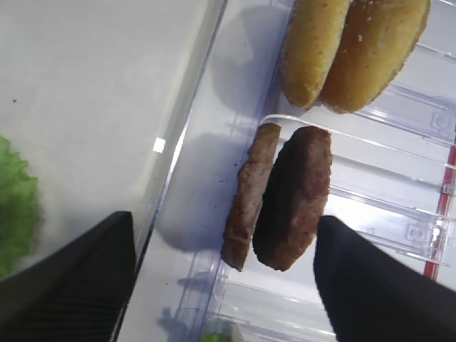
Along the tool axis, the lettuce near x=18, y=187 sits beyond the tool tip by 10.6 cm.
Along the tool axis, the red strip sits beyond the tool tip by 12.6 cm.
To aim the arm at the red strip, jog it 16.4 cm right and 11.8 cm down.
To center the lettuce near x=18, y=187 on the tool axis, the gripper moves 13.9 cm left and 3.4 cm down.
